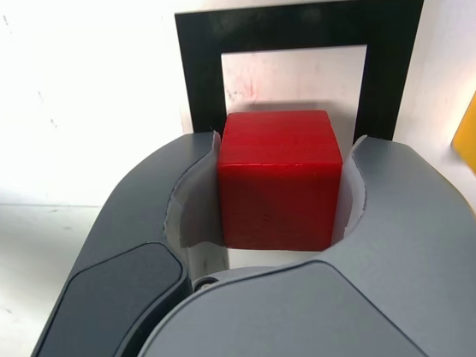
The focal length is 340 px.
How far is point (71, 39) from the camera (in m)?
0.152
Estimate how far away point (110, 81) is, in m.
0.162
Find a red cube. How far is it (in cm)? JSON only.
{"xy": [279, 162], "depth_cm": 10.6}
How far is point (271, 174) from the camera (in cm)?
10.6
